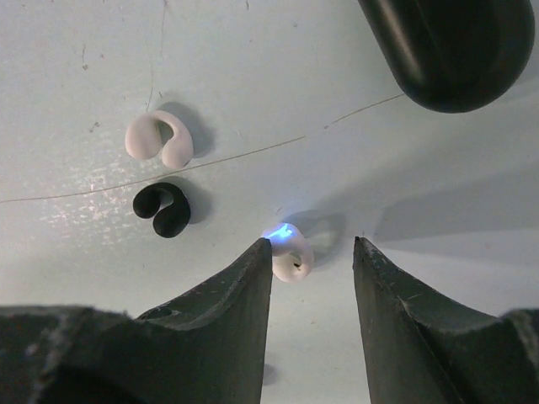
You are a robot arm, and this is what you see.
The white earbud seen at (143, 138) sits 8.4 cm from the gripper's fingertips.
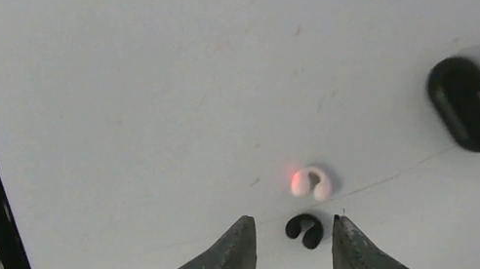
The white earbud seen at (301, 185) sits 14.8 cm from the gripper's fingertips.
